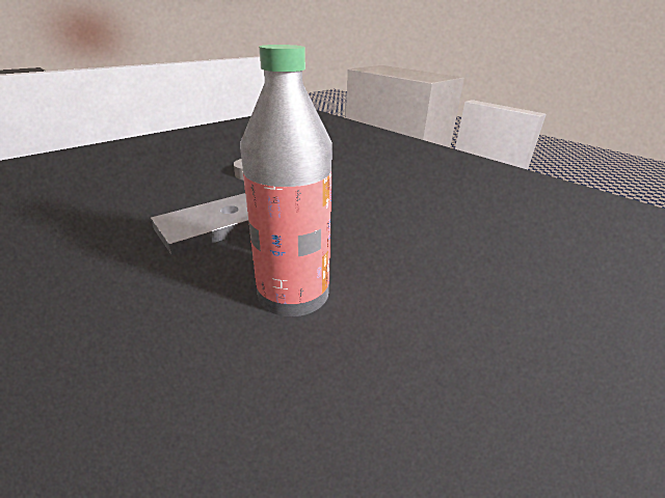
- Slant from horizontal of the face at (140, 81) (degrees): 90 deg
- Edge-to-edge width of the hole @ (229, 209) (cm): 2 cm
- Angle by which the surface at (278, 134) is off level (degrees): 63 deg
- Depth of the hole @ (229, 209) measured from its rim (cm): 1 cm
